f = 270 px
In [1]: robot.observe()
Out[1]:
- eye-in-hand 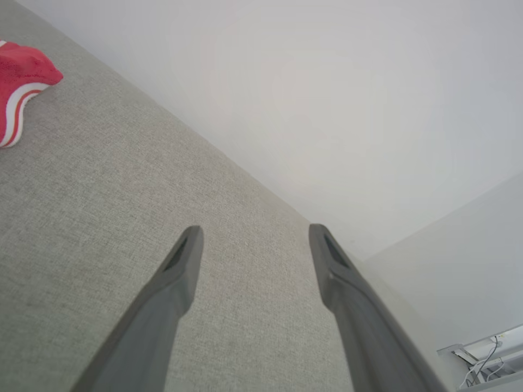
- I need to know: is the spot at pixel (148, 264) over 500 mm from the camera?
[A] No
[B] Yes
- A
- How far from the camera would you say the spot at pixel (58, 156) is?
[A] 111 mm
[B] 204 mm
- B
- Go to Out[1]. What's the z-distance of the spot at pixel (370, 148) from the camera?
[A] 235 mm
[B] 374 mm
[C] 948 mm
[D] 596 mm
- D
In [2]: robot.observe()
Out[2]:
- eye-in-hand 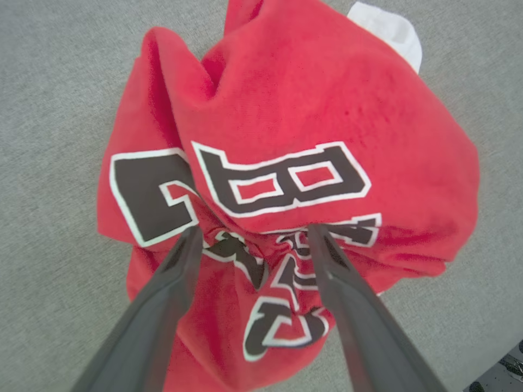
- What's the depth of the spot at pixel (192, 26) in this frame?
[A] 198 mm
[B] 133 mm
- A
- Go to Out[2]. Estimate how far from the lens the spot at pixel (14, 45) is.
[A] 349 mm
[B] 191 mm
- B
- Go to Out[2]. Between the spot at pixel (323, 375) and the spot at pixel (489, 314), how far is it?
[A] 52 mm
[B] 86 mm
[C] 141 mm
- C
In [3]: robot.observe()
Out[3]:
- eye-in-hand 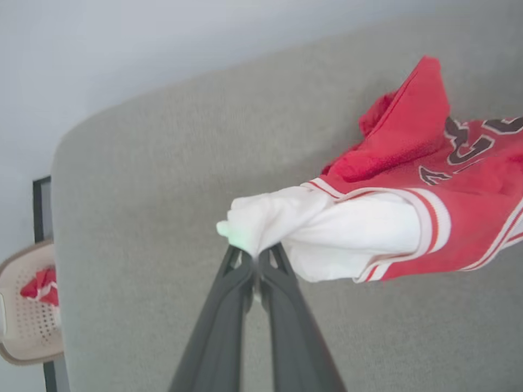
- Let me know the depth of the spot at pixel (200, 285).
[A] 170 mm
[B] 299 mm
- B
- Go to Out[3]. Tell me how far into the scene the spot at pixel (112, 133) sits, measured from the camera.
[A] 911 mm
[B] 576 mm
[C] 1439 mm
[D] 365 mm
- D
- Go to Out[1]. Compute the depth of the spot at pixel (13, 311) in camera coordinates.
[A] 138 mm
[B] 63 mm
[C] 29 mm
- A
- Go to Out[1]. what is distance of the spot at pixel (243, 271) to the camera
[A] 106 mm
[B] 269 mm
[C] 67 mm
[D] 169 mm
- B
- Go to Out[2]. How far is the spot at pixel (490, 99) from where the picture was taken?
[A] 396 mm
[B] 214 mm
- B
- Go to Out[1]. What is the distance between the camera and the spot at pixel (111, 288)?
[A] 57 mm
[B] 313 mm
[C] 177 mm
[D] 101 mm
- C
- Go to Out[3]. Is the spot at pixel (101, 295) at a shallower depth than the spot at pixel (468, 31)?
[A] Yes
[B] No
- A
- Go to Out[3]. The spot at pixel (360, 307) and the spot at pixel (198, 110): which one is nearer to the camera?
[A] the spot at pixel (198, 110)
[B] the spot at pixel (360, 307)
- B
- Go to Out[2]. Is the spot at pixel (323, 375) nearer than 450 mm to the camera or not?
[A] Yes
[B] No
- A
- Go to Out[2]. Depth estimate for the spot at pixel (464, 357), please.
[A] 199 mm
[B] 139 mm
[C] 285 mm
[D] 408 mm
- A
